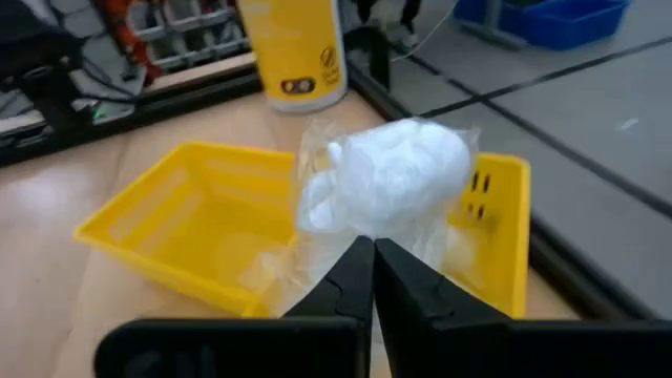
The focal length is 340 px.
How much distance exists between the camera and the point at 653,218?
1209mm

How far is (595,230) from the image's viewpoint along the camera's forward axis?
1.21m

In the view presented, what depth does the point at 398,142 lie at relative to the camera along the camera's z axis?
0.13 metres

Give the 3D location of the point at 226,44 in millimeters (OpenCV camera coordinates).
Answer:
(-593, -780, 1799)

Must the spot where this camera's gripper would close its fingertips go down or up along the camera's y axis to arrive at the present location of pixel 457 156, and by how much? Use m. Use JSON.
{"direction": "up", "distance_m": 0.031}

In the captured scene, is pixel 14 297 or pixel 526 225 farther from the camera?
pixel 14 297

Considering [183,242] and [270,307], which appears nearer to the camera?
[270,307]

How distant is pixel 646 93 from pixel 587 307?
2274 mm

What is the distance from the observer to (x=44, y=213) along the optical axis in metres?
0.34

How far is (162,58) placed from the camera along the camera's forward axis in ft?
6.01

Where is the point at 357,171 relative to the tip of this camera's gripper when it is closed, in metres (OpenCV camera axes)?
(-0.003, -0.026, 0.014)

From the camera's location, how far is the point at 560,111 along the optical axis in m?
1.79

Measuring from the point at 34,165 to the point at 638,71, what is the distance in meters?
2.70

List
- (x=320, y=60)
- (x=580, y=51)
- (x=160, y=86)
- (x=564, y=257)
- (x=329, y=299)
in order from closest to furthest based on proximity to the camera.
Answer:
(x=329, y=299), (x=564, y=257), (x=320, y=60), (x=160, y=86), (x=580, y=51)

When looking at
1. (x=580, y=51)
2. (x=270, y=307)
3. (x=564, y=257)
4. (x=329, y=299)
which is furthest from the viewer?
(x=580, y=51)

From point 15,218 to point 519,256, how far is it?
0.45 metres

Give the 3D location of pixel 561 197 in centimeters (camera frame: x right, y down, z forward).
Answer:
(89.5, 2.7, 135.2)

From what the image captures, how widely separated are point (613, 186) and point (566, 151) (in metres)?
0.26

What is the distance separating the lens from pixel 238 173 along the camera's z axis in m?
0.28

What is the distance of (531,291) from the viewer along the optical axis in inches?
7.86

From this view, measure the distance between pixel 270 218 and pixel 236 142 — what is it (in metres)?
0.14

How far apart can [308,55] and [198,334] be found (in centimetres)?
37.2

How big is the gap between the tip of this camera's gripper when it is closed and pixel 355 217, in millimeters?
15

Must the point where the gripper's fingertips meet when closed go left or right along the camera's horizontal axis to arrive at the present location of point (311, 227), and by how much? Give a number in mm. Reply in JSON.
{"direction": "left", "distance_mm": 21}

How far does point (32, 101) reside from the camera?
0.41m

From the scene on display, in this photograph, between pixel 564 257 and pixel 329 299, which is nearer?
pixel 329 299

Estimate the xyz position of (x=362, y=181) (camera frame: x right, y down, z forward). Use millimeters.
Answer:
(9, -4, 121)
